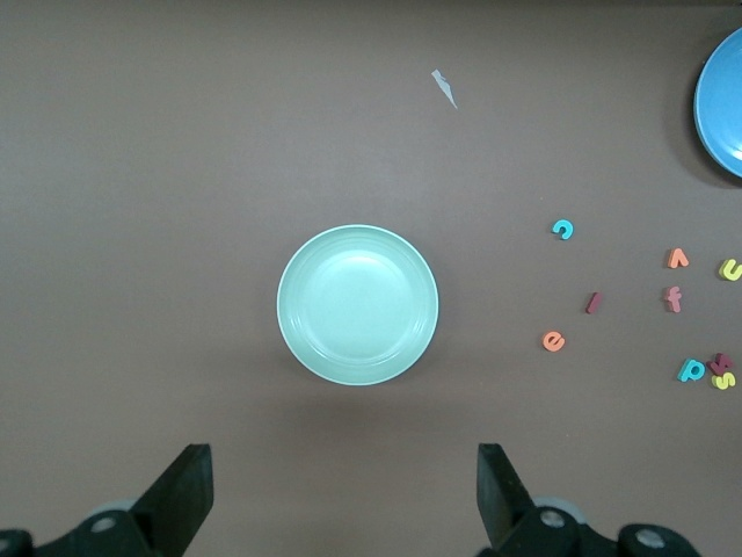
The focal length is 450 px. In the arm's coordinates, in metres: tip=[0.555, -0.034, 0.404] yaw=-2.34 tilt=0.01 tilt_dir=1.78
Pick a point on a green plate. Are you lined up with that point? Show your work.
Green plate: pixel (356, 289)
Where the gripper would land: (368, 302)
Error right in the picture ~ -0.015 m
Error up in the picture ~ 0.017 m
Picture right, in the arm's axes = (cos(yaw), sin(yaw)) = (cos(-2.34), sin(-2.34)) = (-0.696, -0.718)
Picture up, in the arm's axes = (-sin(yaw), cos(yaw)) = (0.718, -0.696)
Move = error right * picture right + error up * picture up = -0.015 * (-0.696, -0.718) + 0.017 * (0.718, -0.696) = (0.023, -0.001) m
Target = tip + move = (0.555, -0.034) + (0.023, -0.001) = (0.578, -0.035) m
Length of the move = sqrt(0.023**2 + (-0.001)**2) = 0.023 m
Lined up (within 0.02 m)? 0.023 >= 0.02, so no
